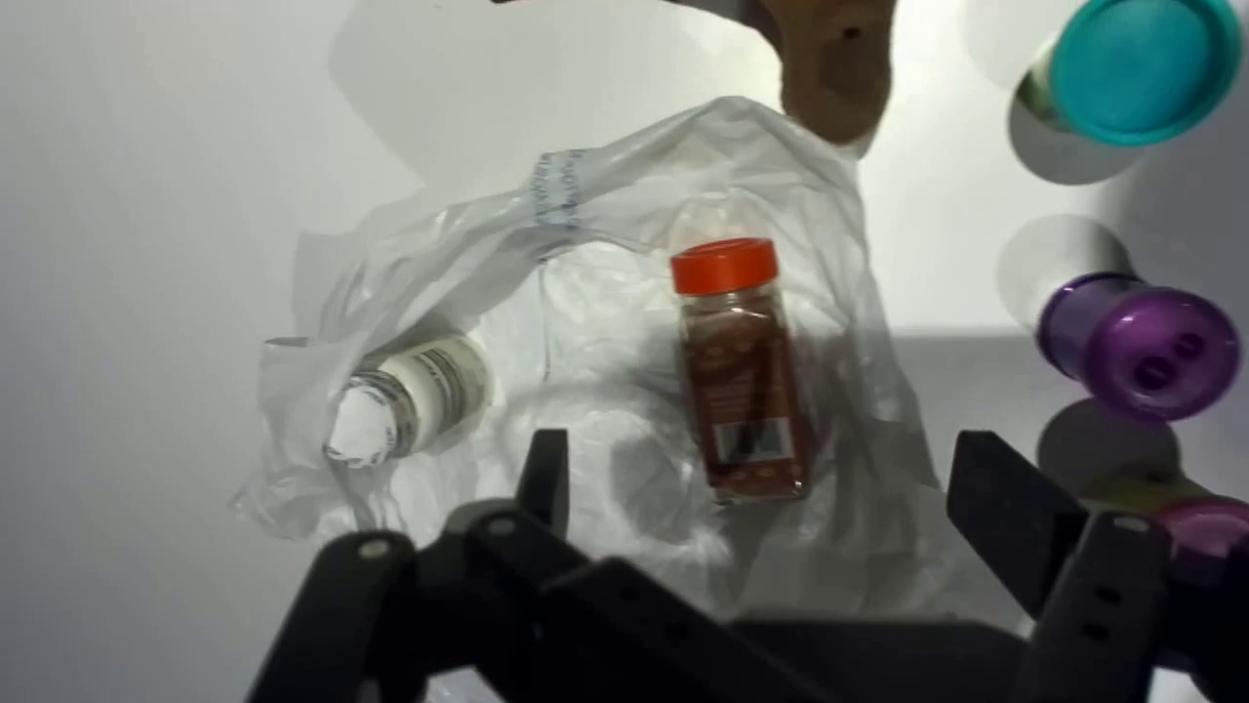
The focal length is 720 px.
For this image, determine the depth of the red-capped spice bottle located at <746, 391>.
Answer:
28.6 cm.
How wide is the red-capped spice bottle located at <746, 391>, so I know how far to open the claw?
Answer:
4.5 cm.
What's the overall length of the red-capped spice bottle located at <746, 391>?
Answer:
10.8 cm.
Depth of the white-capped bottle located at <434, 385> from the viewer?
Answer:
30.9 cm.
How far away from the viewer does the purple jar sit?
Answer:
23.8 cm.
